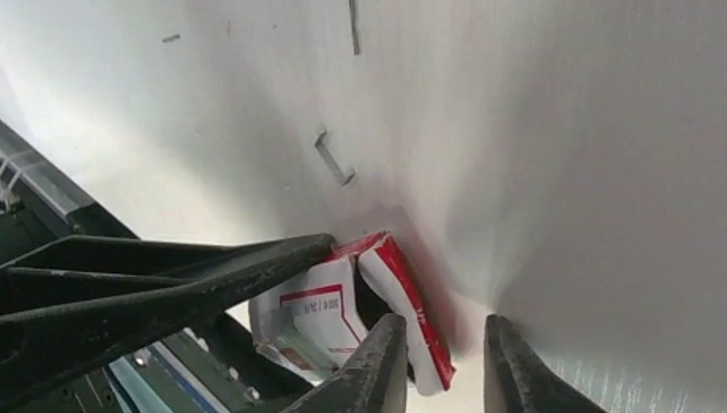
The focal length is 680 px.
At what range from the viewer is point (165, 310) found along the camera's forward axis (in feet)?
0.527

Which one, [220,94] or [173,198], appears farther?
[173,198]

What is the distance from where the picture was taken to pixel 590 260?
11.5 cm

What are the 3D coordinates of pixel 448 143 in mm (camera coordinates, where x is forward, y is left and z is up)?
(134, -17, 12)

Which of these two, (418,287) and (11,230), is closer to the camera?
(418,287)

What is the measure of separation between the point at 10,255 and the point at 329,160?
1.264 feet

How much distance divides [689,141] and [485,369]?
5.5 cm

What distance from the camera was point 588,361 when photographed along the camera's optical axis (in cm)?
12.6

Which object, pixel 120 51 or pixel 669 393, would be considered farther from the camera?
pixel 120 51

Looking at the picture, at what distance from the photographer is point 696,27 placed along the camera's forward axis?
0.275ft

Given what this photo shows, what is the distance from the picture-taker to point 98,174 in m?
0.361

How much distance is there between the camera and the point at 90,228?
0.427m

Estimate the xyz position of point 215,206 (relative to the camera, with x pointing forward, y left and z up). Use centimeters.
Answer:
(25.0, 5.1, 0.0)

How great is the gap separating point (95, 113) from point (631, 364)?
267mm

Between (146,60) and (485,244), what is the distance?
15.4cm

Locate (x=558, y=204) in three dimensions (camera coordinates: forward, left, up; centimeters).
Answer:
(11.6, -3.4, 0.0)

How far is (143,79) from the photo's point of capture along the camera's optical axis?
0.254 meters

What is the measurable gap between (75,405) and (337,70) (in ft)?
0.387

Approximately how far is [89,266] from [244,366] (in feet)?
0.440

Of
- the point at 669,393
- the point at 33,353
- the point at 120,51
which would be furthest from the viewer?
the point at 120,51

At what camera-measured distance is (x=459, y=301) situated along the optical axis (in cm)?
15.3

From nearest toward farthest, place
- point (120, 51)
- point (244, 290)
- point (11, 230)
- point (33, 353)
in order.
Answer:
point (33, 353) < point (244, 290) < point (120, 51) < point (11, 230)

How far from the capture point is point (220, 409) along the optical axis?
37.1 cm
